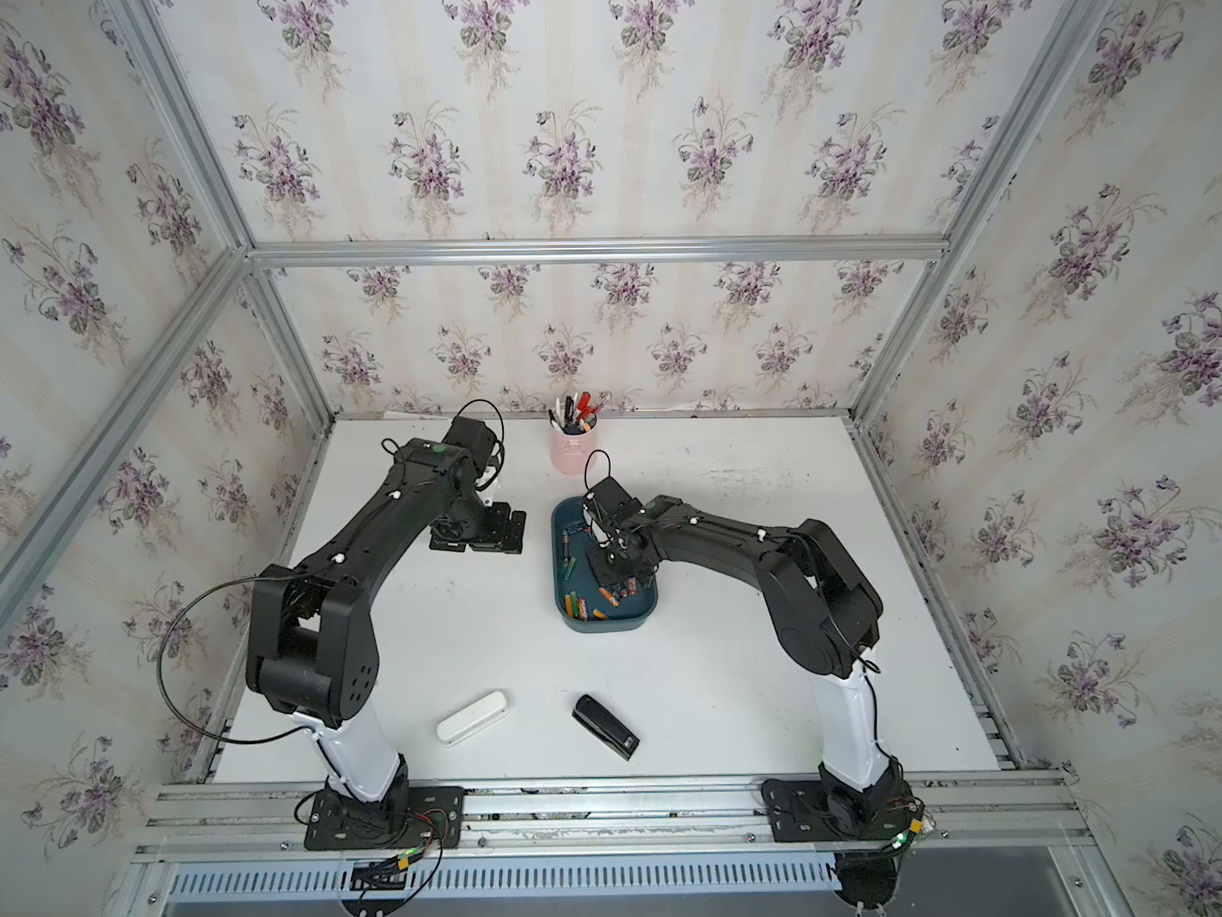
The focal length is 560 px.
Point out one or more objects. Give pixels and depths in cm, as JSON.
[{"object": "white oblong case", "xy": [469, 721], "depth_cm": 79.5}, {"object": "black stapler", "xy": [602, 725], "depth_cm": 79.0}]
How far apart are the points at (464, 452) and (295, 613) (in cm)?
24.1
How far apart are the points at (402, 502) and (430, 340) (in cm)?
64.6
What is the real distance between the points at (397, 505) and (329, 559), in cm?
8.9
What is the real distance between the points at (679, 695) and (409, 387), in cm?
81.6
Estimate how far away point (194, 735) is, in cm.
84.0
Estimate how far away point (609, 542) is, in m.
0.864
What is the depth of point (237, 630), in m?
0.953
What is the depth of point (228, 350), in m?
0.924
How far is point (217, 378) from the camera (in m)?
0.916
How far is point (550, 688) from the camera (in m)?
0.860
